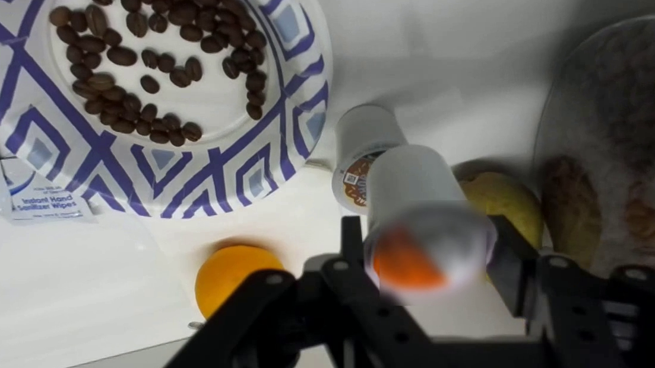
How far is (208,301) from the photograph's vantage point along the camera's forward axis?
279 mm

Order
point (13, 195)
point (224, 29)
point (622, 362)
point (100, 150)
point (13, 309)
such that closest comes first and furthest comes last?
point (622, 362) < point (224, 29) < point (100, 150) < point (13, 195) < point (13, 309)

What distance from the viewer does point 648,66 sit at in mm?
167

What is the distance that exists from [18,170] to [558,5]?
0.30 meters

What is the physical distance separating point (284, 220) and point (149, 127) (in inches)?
4.06

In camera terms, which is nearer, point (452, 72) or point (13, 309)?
point (452, 72)

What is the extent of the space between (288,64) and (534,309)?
14.1 centimetres

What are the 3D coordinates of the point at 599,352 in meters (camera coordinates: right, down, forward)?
(0.051, 0.032, 0.080)

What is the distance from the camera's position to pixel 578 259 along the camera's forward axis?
0.23m

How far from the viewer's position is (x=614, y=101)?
185 millimetres

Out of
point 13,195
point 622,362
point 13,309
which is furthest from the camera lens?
point 13,309

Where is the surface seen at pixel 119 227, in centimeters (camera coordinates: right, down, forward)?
(-13.6, 2.9, 29.2)

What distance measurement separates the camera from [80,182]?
22.2 centimetres

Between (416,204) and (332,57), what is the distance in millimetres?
97

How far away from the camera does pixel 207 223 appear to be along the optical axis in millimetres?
292

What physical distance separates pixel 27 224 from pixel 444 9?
28.0 cm

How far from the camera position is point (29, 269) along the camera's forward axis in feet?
1.03

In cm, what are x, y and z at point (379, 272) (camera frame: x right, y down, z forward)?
(1.9, 3.2, 15.5)

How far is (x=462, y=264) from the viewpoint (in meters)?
0.15

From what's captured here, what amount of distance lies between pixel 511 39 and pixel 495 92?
31 millimetres

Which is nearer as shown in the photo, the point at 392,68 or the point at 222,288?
the point at 392,68

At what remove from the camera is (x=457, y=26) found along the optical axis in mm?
218
